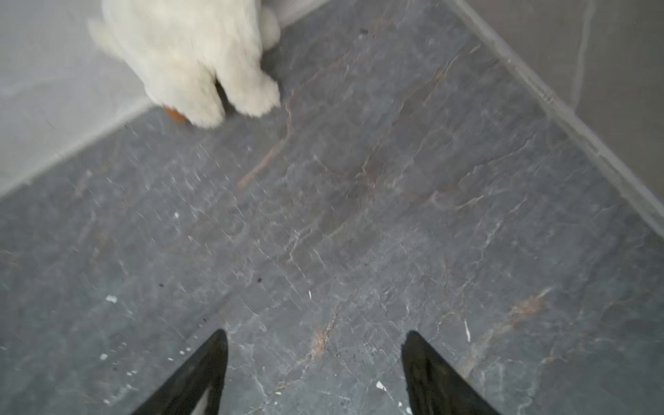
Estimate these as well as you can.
**Which way is the white plush dog from the fingertips, left or right, and how far?**
Left: 11.5cm

**As the gripper's camera sees it, which way, up or down, to aim at the white plush dog?**
Up

**How far away along the pointing direction is the white plush dog from the gripper fingertips?**
16.9cm

